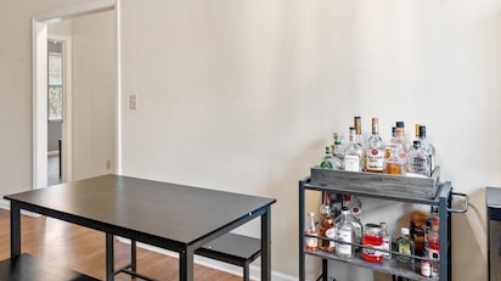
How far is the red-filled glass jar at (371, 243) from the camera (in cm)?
200.4
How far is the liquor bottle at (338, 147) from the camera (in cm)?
218.2
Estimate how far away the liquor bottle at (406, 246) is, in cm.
201.0
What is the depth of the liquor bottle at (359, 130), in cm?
209.8
